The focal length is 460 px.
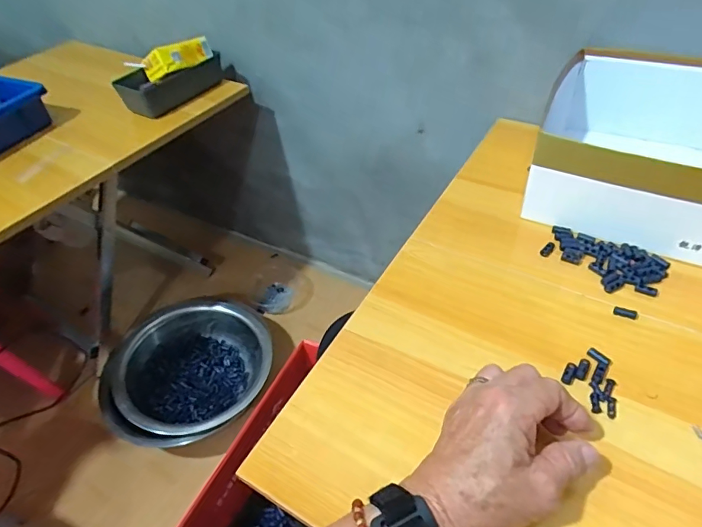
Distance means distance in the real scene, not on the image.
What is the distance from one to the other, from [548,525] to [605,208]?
12.53 inches

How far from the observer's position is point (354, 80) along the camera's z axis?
799 mm

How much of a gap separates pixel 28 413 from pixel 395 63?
3.430 feet

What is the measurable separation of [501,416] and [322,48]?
2.402ft

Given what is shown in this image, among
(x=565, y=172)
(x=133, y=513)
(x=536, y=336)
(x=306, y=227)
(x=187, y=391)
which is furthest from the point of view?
(x=306, y=227)

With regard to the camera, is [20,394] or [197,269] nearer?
[20,394]

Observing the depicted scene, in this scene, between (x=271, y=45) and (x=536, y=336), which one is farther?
(x=271, y=45)

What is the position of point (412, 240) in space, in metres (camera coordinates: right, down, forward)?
(0.070, -0.026, 0.523)

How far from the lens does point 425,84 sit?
2.452 ft

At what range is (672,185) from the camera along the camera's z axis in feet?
1.459

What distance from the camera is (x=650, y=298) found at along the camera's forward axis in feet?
1.446

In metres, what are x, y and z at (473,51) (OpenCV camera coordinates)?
(0.182, -0.316, 0.688)

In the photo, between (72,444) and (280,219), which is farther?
(280,219)

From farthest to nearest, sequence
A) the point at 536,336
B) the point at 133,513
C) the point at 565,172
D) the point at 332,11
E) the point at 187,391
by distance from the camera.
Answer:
1. the point at 187,391
2. the point at 133,513
3. the point at 332,11
4. the point at 565,172
5. the point at 536,336

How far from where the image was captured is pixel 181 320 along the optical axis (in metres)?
1.016

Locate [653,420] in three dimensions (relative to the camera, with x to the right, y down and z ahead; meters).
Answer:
(0.235, 0.122, 0.359)

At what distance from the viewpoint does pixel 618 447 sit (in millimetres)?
345

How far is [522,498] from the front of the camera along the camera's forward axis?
0.272 metres

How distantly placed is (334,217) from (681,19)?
720mm

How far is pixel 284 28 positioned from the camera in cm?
84.7

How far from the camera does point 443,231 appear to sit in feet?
1.750

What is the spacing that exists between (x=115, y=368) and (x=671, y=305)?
0.932m

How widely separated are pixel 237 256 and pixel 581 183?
1.013 meters
